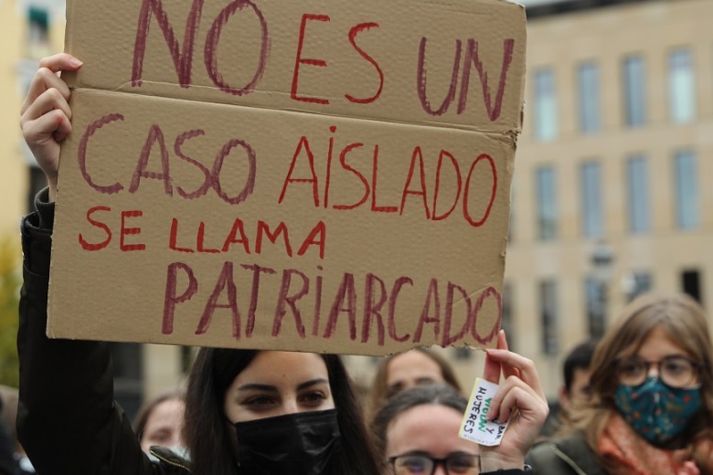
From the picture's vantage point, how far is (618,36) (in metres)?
37.9

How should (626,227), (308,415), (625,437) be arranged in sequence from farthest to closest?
(626,227) > (625,437) > (308,415)

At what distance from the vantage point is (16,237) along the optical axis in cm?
3346

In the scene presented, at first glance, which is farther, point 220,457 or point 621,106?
point 621,106

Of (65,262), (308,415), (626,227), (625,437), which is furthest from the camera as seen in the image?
(626,227)

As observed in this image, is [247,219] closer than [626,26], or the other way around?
[247,219]

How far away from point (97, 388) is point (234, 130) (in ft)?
2.00

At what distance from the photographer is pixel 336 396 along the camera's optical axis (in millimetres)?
3111

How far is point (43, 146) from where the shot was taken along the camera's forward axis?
8.15 feet

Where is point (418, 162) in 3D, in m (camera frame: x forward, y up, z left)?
(2.72, 0.17, -0.14)

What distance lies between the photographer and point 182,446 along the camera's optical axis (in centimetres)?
312

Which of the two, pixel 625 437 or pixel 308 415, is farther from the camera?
pixel 625 437

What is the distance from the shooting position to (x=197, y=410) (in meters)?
2.94

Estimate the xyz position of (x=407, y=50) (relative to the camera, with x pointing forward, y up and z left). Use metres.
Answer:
(2.73, 0.41, -0.11)

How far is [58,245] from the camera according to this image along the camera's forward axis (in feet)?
8.06

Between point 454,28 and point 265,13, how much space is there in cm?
44

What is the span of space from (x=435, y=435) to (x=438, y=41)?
148cm

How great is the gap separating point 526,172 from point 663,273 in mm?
5259

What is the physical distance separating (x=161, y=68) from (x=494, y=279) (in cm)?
87

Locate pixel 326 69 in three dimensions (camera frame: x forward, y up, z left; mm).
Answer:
(2654, 363, 64)

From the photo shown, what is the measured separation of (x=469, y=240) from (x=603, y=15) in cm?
3691

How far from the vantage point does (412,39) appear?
2732mm

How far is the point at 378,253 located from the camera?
8.79ft
